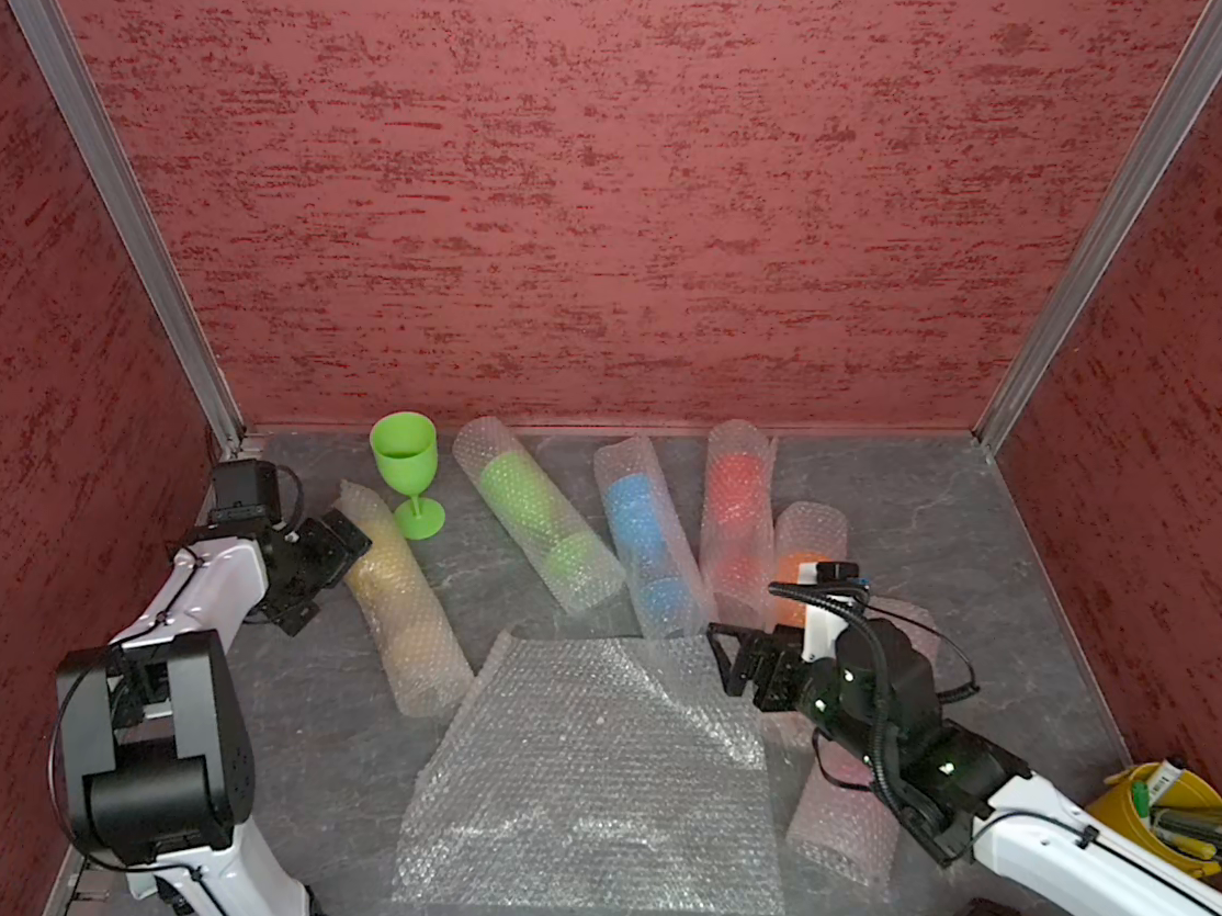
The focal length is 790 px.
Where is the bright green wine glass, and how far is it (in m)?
(407, 444), 1.067 m
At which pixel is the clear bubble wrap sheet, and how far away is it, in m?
(563, 753), 0.906 m
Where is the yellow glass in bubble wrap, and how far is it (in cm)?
(425, 653), 89.6 cm
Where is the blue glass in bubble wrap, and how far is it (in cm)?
(664, 574), 97.6 cm
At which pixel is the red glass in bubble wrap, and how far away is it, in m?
(737, 515), 1.039 m
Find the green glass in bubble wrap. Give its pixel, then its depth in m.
(573, 567), 0.984 m
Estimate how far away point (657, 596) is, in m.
0.957
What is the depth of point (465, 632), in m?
1.007
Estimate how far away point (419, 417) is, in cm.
101.9
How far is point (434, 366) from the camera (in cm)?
116.1
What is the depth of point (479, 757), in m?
0.905
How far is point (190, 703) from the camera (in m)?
0.488
